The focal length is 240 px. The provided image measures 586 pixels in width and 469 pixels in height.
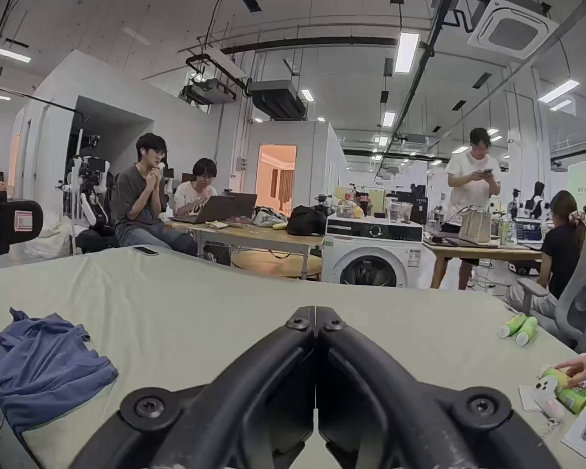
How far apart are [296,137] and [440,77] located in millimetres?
4879

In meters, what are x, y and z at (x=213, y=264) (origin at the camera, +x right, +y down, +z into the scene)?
(-0.424, 0.166, 1.245)

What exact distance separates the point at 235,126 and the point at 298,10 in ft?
11.187

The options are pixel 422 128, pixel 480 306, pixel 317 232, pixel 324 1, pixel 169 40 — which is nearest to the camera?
pixel 480 306

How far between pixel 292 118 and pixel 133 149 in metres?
4.198

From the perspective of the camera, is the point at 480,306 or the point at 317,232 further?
the point at 317,232

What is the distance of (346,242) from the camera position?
1377 millimetres

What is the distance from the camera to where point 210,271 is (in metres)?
1.119

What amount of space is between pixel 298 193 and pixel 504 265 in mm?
5210

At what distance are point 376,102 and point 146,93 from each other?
7194 mm

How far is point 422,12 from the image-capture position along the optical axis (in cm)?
295.9

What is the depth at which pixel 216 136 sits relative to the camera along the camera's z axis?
6.073 metres

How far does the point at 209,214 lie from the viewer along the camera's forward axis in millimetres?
1444

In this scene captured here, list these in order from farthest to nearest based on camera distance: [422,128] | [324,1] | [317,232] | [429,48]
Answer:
[422,128] > [324,1] > [429,48] > [317,232]

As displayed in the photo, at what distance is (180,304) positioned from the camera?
729mm

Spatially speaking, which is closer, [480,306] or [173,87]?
[480,306]

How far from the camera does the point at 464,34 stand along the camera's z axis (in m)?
3.143

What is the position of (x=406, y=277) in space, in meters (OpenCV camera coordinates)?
(0.667, 0.272, 1.319)

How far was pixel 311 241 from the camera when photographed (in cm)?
127.3

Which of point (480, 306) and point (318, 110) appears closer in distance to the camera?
point (480, 306)

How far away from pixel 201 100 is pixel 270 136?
86.70 inches

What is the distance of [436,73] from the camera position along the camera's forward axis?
506.9 centimetres

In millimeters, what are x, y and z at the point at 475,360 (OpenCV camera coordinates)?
(461, 351, 455)
